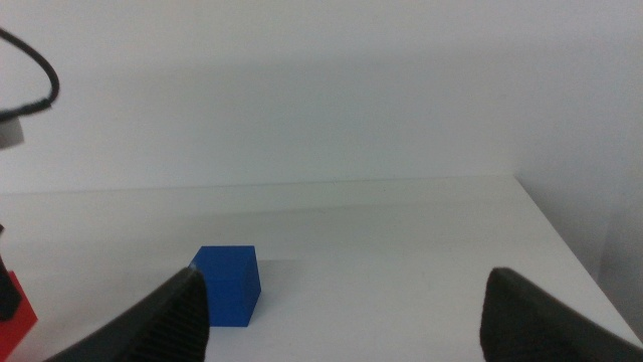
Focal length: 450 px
how far sideways is the blue cube at [226, 262] from the tool tip

Left: 88 millimeters

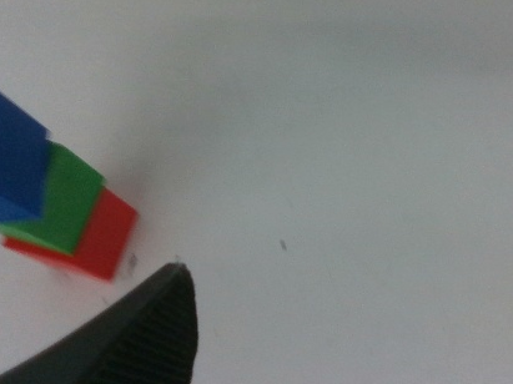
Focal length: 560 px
how far sideways is the green cube at [75, 182] from the tool tip

Left: 152 millimeters

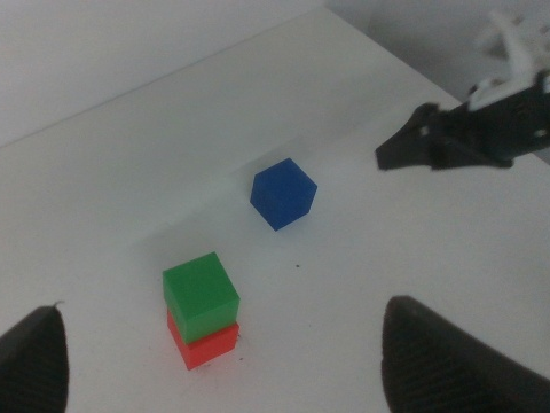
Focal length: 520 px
how far sideways is the blue cube at [284, 189] from the tool tip

Right: 80 millimeters

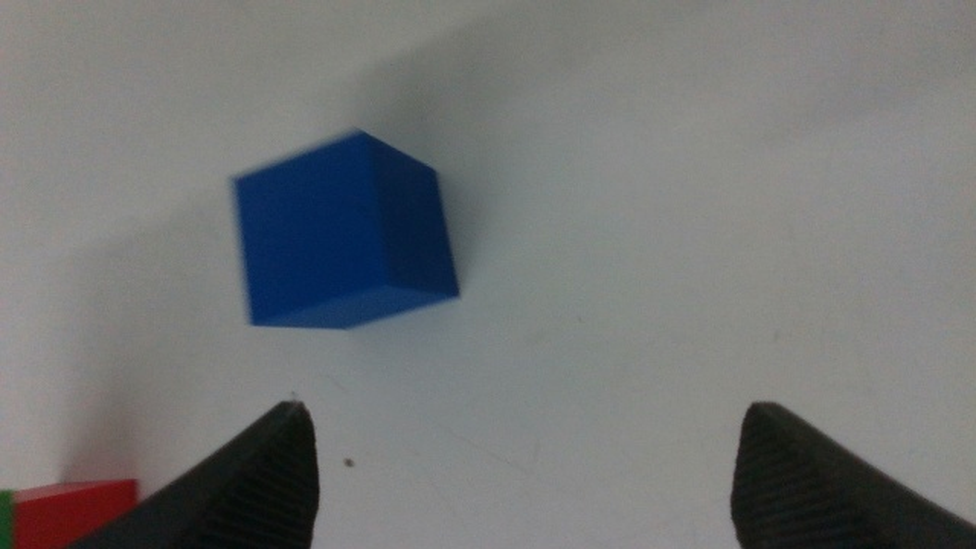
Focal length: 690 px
how far sideways is the blue cube at [340, 214] from the tool tip

Left: 50 millimeters

